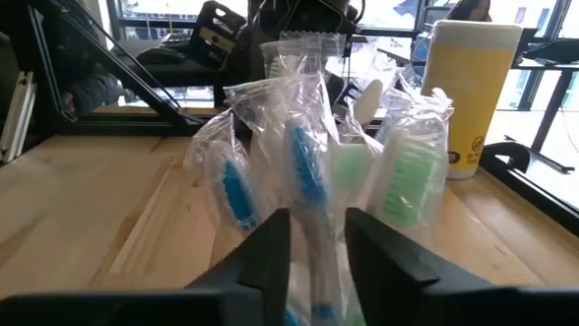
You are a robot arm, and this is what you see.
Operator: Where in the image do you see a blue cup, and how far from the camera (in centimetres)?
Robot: Not in frame
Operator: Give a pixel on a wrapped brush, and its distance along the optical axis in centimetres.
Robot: (305, 188), 12.2 centimeters
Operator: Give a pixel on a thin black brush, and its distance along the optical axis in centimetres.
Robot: Not in frame
